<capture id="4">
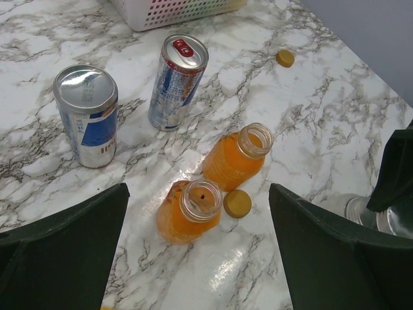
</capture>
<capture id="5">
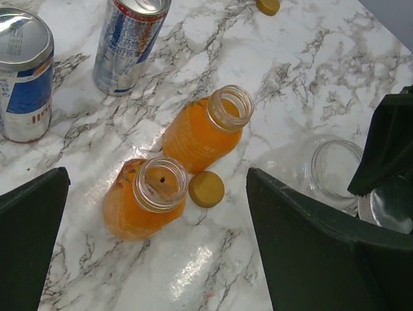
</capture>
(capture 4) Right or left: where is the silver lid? left
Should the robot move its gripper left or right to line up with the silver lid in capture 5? left
